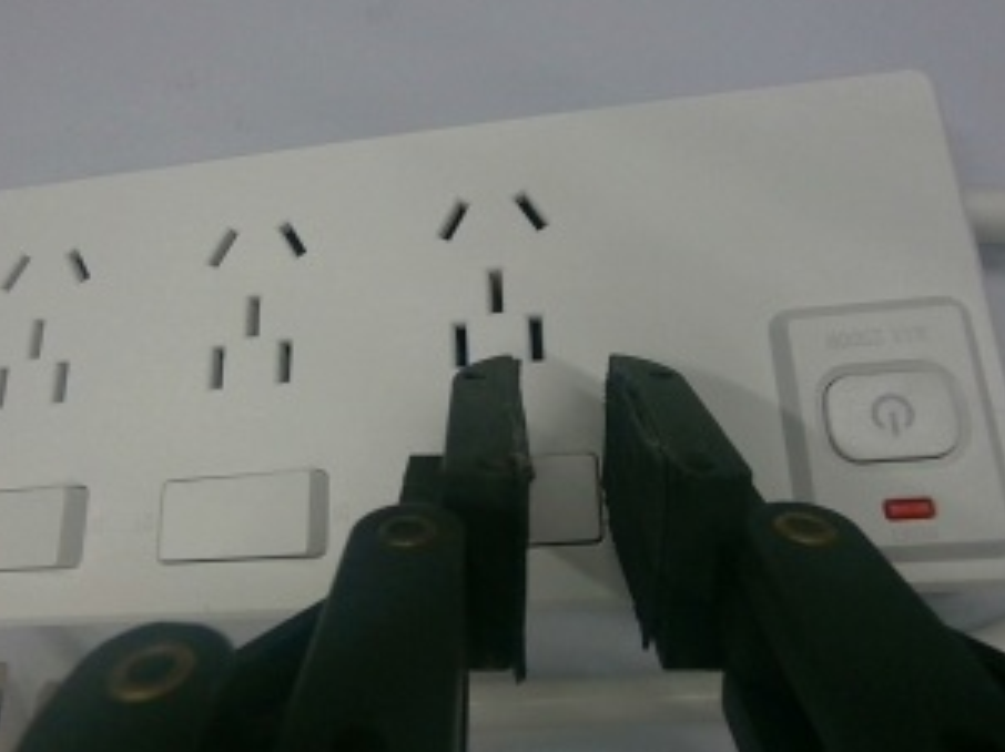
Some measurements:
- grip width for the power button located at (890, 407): 1.8 centimeters
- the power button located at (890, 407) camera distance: 10.5 centimeters
